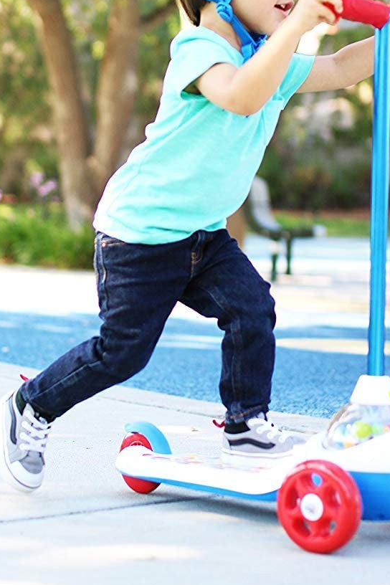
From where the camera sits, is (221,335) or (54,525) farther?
(221,335)

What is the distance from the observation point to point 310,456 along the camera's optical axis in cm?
312

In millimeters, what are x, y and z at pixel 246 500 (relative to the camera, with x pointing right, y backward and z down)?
(131, -3429, 528)

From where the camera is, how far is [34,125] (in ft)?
107

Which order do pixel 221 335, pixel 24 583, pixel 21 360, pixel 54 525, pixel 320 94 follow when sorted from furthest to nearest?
pixel 320 94
pixel 221 335
pixel 21 360
pixel 54 525
pixel 24 583

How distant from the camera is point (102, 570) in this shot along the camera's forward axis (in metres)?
2.75

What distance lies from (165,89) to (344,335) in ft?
16.3

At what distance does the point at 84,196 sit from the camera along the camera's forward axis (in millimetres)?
13829

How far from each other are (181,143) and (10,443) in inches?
34.9

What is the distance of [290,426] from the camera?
184 inches

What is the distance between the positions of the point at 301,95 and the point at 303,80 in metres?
31.0

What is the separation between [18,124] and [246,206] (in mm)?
20391

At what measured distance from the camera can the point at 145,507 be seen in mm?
3394

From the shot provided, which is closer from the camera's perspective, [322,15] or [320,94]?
[322,15]

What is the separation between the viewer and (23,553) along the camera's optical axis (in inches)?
113

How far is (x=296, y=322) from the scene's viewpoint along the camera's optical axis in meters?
8.87

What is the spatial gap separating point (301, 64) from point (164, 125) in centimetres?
47

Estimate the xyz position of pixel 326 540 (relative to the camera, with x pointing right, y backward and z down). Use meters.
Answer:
(0.29, -2.93, 0.54)

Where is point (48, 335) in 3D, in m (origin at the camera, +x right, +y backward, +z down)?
(-0.84, -7.63, 0.24)

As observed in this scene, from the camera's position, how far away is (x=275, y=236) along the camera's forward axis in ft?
43.0

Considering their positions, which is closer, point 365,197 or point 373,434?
point 373,434

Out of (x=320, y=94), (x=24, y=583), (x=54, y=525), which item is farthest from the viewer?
(x=320, y=94)

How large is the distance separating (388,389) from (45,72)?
29444 millimetres
